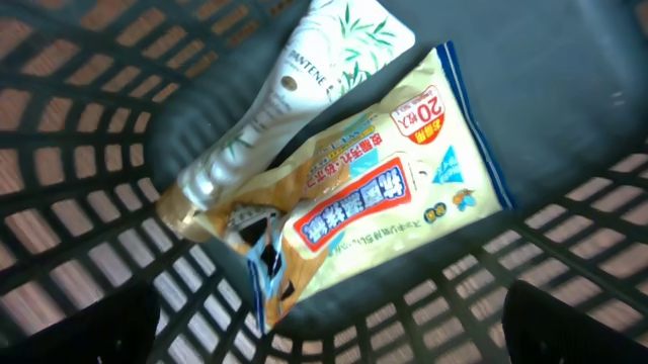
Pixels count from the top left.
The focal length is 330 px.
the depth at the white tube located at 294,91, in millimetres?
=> 212 millimetres.
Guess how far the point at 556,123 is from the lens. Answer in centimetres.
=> 25.7 centimetres.
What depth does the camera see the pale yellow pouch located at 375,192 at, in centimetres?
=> 23.8 centimetres.
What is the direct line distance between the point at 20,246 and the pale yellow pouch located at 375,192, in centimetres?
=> 19.9 centimetres.
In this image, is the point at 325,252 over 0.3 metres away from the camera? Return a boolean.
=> False
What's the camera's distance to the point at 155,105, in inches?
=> 9.5 inches.
